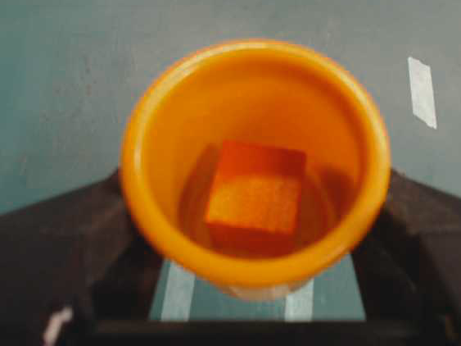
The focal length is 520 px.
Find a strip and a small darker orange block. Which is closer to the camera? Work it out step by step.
Strip: pixel (421, 84), depth: about 28.3 cm
Small darker orange block: pixel (251, 184), depth: about 12.9 cm
Depths: 12.9 < 28.3
Closer to the camera: small darker orange block
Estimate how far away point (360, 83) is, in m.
0.28
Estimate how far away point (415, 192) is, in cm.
10.6
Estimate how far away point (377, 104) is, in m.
0.28
